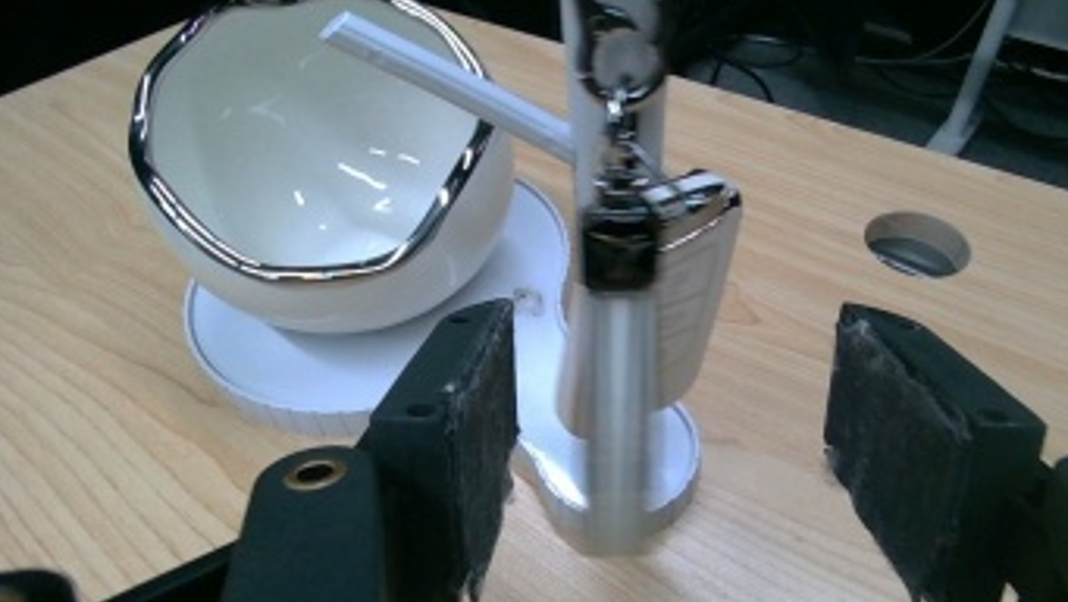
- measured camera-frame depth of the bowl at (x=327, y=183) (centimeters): 29.8
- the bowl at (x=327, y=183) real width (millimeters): 124
